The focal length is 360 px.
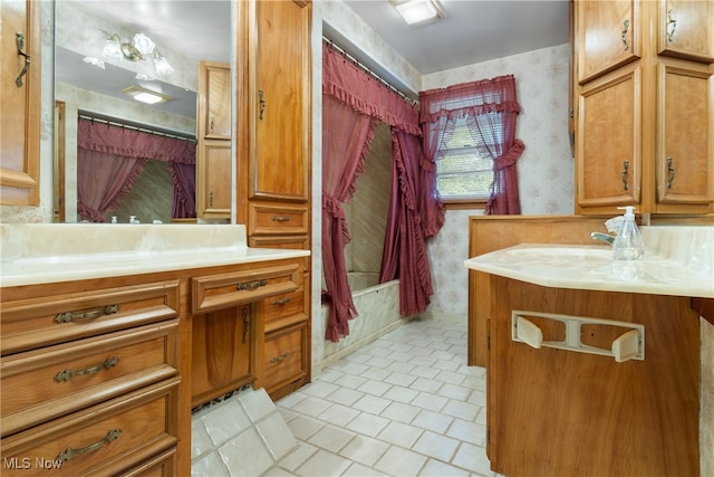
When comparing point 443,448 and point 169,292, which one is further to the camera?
point 443,448

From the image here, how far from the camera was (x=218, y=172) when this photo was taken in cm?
185

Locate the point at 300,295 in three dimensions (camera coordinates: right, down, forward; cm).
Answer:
(-35, 35, 221)

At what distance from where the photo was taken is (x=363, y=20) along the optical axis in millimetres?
2832

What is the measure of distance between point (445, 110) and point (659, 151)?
221 centimetres

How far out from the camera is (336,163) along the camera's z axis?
8.49 feet

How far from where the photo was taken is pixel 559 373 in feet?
3.84

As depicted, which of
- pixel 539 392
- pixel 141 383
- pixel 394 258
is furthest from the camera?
pixel 394 258

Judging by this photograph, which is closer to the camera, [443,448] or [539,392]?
[539,392]

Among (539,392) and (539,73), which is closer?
(539,392)

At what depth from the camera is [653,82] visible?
1704 millimetres

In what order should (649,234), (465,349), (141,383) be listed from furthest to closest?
(465,349), (649,234), (141,383)

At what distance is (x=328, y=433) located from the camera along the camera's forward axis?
170 cm

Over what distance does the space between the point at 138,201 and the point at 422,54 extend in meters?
2.90

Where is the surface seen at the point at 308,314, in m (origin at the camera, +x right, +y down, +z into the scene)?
(-0.31, 0.48, 2.25)

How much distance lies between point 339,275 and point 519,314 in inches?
57.6

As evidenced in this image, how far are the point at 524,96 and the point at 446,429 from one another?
10.0 feet

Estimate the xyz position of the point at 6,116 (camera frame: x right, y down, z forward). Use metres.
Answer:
(-1.04, -0.36, 1.06)

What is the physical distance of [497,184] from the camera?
344cm

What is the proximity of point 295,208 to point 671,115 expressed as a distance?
1.97 metres

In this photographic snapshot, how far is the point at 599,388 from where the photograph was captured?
111cm

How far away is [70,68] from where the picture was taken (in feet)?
4.37

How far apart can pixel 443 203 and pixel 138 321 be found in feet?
10.5
